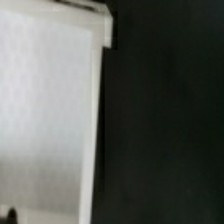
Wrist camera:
> Please report the distance between the lens and the tray located at column 5, row 99. (Unit: cm) Reply in plain English.
Along the camera's viewing axis, the tray located at column 5, row 99 is 15.6 centimeters out.
> Say whether the point at column 54, row 107 sits closer to the lens than the point at column 89, row 158 does. (yes/no)
No.
> If I'm looking through this camera, how far away is the point at column 132, row 86 in cm? Reply in plain English.
The point at column 132, row 86 lies at roughly 16.2 centimeters from the camera.
